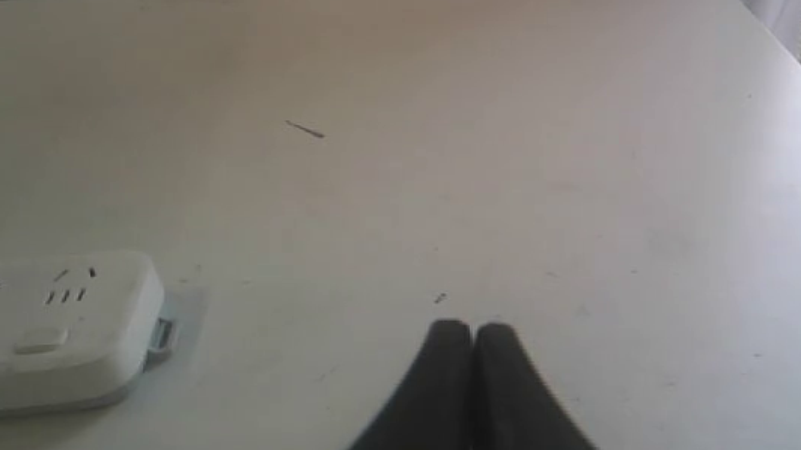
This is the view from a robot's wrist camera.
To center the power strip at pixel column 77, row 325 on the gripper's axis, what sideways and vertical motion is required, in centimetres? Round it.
left 16, down 9
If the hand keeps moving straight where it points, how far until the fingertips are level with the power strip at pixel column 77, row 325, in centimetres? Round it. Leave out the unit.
16
